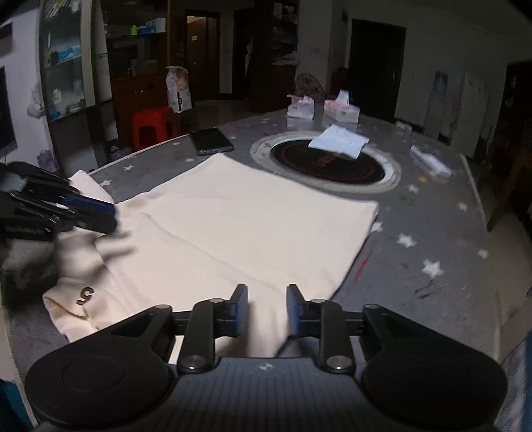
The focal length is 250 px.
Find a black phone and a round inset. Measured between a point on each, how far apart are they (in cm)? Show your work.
Black phone: pixel (209, 141), depth ≈ 50.5 cm
Round inset: pixel (285, 153), depth ≈ 49.1 cm
Difference in the image plane ≈ 16.6 cm
Depth difference = 50.5 − 49.1 = 1.4 cm
Straight-line distance = √(difference in the image plane² + depth difference²) = √(16.6² + 1.4²) = 16.7 cm
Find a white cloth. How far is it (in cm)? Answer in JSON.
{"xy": [226, 224], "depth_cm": 28.1}
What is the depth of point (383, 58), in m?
3.36
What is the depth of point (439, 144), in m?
0.72
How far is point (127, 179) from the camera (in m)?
0.38
